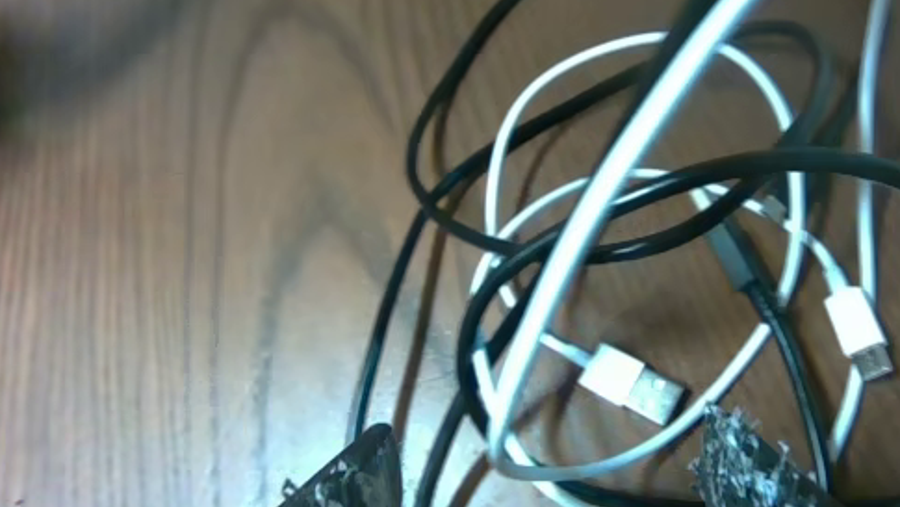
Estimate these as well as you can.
> With x increasing rightward in the image, would sorting the list [the smaller white plug at (860, 337), the white USB plug at (624, 383)] by descending x leave it unchanged?
yes
> Picture this frame reflected across its vertical center line. On which side of the smaller white plug at (860, 337), left or right, does the white USB plug at (624, 383) land?
right
